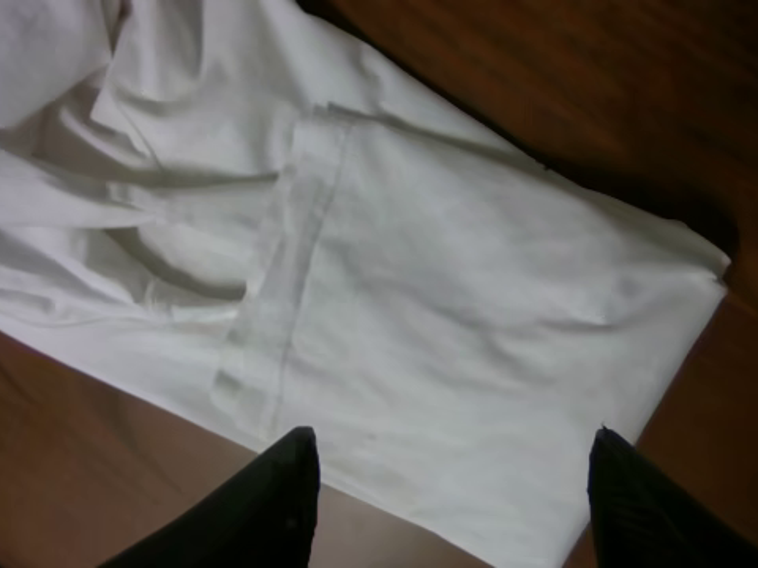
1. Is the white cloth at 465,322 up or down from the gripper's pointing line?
Shift down.
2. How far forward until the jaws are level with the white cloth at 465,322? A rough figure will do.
Looks like 14 cm.
